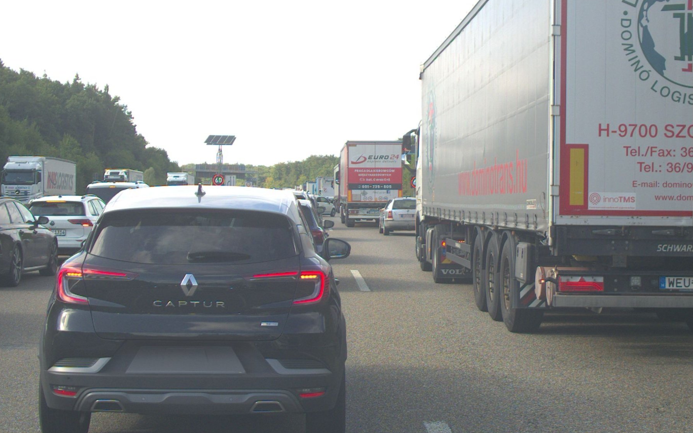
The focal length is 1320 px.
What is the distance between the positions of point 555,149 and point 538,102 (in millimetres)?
469

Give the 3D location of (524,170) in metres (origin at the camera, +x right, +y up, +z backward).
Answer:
(1.85, 0.48, -13.70)

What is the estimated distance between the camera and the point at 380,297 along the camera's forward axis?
760 inches

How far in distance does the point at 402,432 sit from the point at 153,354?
81.9 inches

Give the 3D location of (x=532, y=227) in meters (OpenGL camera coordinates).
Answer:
(1.84, -0.11, -13.10)

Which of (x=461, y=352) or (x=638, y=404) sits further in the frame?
(x=461, y=352)

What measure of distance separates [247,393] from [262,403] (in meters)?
0.10

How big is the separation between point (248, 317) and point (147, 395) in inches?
26.9

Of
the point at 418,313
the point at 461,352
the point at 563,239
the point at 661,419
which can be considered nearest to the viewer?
the point at 661,419

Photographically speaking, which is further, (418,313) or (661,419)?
(418,313)

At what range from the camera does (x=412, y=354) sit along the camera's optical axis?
40.8ft

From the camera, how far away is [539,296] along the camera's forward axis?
13.7m

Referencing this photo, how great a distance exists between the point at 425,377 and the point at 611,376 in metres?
1.62

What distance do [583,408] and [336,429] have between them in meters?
2.82

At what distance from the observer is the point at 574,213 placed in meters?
11.1

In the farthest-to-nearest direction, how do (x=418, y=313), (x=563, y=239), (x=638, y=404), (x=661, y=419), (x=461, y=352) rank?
(x=418, y=313)
(x=461, y=352)
(x=563, y=239)
(x=638, y=404)
(x=661, y=419)

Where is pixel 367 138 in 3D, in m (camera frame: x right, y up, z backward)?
(0.94, 3.49, -59.81)

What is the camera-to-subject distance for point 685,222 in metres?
11.3

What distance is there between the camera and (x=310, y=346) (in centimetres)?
718

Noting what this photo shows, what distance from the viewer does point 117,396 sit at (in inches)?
279

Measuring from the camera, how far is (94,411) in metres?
7.07

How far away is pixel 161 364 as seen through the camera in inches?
283

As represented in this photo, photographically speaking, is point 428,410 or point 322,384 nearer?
point 322,384
